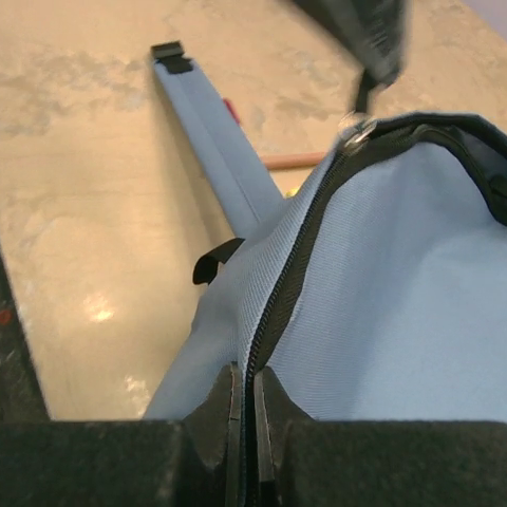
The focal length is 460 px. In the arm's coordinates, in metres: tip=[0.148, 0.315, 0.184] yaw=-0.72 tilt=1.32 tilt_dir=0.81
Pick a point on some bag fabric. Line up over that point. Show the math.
Bag fabric: pixel (424, 298)
Spot straight below the gripper: (249, 372)
Error right in the picture ≈ 0.115 m
Error up in the picture ≈ 0.075 m
Picture right, in the arm's axes = (cos(yaw), sin(yaw)) = (cos(-0.72), sin(-0.72)) = (0.752, -0.659)
Picture up, in the arm's axes = (-sin(yaw), cos(yaw)) = (0.659, 0.752)
Move = error right * picture right + error up * picture up = 0.115 * (0.752, -0.659) + 0.075 * (0.659, 0.752) = (0.136, -0.019) m
New position = tip + move = (0.148, 0.315) + (0.136, -0.019) = (0.284, 0.296) m
Distance to move = sqrt(0.136^2 + (-0.019)^2) = 0.137 m
Lined up already (within 0.02 m)? 0.137 >= 0.02, so no
